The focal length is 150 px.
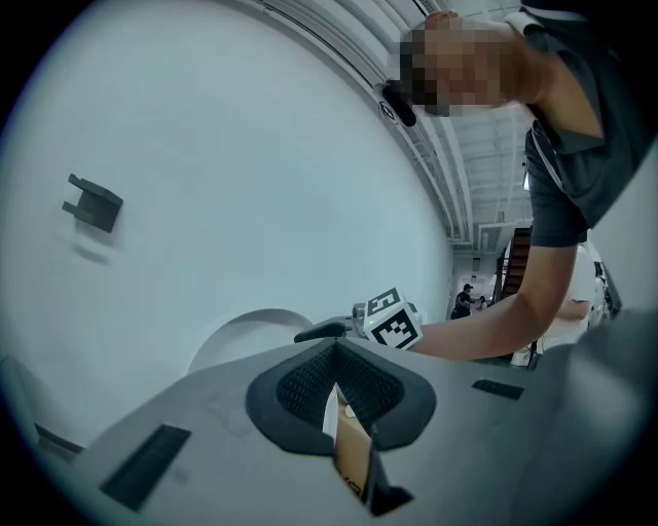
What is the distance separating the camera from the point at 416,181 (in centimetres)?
156.0

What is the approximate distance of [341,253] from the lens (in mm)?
753

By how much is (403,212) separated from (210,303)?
143.8cm

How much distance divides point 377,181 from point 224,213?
3.157 feet

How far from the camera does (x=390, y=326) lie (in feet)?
0.620

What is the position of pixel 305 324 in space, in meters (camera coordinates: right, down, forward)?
(-0.060, 0.152, 0.355)

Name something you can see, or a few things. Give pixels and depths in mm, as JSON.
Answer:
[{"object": "lid", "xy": [247, 339], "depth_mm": 264}]

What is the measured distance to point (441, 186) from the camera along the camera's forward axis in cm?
176.6

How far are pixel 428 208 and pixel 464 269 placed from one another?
3.138 metres

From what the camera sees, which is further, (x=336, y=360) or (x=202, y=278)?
(x=202, y=278)

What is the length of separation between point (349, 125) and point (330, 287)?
0.993 metres

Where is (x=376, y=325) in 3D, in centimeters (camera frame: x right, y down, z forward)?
(6.0, 8.4, 18.8)

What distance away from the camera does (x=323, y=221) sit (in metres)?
0.676

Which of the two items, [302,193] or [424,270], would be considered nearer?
[302,193]

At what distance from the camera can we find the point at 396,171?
3.929 ft

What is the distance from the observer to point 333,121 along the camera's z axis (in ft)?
2.327

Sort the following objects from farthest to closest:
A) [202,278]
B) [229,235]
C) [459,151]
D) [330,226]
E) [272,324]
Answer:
[459,151] → [330,226] → [229,235] → [202,278] → [272,324]

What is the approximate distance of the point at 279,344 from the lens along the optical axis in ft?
1.029
